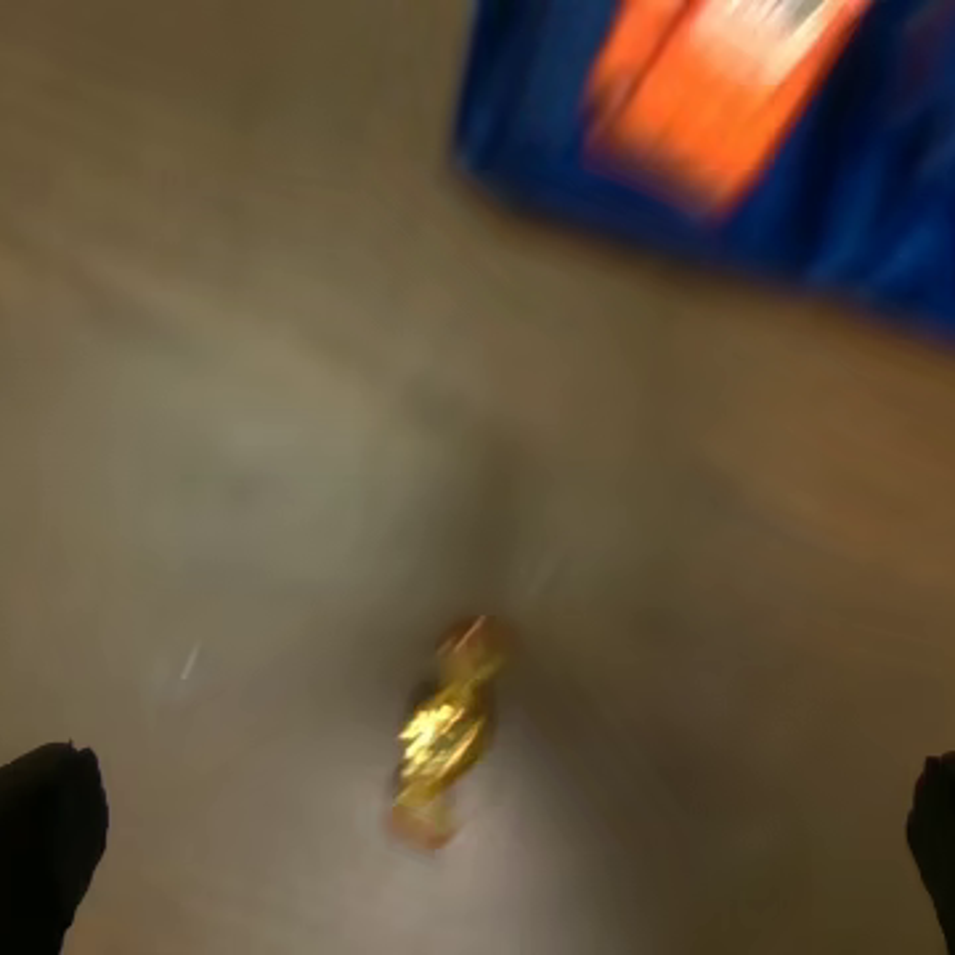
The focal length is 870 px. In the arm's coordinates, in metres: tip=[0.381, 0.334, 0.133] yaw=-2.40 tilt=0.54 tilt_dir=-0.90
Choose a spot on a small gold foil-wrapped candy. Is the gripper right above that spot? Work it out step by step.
Small gold foil-wrapped candy: pixel (446, 733)
Going straight down, the gripper lands at: (497, 617)
Offset right in the picture ≈ -0.013 m
Offset up in the picture ≈ -0.030 m
Picture right, in the arm's axes = (cos(yaw), sin(yaw)) = (cos(-2.40), sin(-2.40)) = (-0.737, -0.675)
Picture up, in the arm's axes = (-sin(yaw), cos(yaw)) = (0.675, -0.737)
Move = offset right * picture right + offset up * picture up = -0.013 * (-0.737, -0.675) + (-0.030) * (0.675, -0.737) = (-0.011, 0.031) m
New position = tip + move = (0.381, 0.334) + (-0.011, 0.031) = (0.370, 0.365) m
Length of the move = sqrt((-0.011)^2 + 0.031^2) = 0.033 m
Lined up (within 0.02 m)? 0.033 >= 0.02, so no
